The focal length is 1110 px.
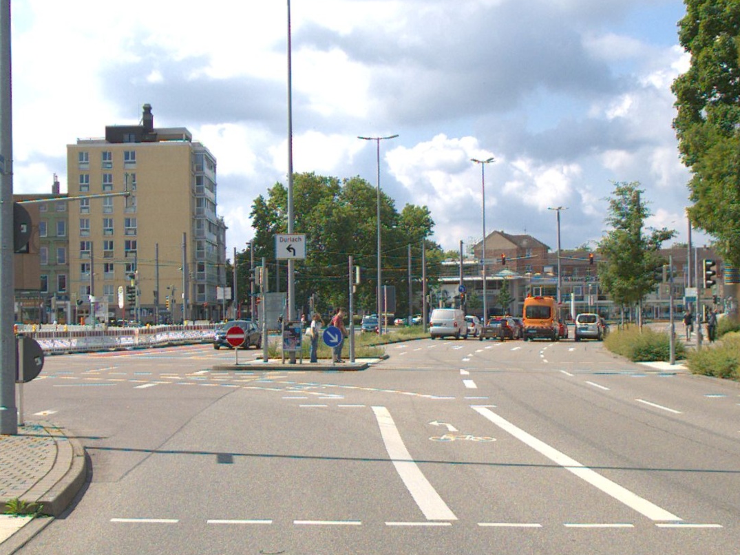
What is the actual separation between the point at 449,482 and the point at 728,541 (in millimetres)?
3350

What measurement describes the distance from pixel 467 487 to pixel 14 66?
7430mm

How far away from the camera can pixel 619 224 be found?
1839 inches

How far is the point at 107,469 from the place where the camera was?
1134 centimetres

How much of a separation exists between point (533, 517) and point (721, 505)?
1.80 metres

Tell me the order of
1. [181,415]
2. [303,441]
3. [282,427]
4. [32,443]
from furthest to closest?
[181,415]
[282,427]
[303,441]
[32,443]

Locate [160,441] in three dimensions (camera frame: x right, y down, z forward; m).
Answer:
(-2.67, 1.98, 14.01)

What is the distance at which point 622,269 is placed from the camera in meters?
46.1

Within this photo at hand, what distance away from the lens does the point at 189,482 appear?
10494 millimetres

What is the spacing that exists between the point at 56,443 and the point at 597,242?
118 ft

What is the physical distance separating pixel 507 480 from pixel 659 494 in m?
1.54

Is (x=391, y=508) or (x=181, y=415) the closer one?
(x=391, y=508)

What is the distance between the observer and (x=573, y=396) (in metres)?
22.7

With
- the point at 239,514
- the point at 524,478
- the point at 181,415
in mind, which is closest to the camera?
the point at 239,514

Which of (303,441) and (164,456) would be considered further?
(303,441)

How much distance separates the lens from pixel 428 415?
1827cm

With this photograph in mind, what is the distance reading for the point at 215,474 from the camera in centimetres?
1099

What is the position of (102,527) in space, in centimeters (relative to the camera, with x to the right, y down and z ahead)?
(-200, 178, 820)

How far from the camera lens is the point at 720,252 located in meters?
27.4

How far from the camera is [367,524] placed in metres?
8.42

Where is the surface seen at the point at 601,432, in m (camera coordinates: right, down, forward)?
(3.26, 2.09, 15.79)

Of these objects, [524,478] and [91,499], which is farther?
[524,478]

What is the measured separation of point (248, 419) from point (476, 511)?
845 centimetres
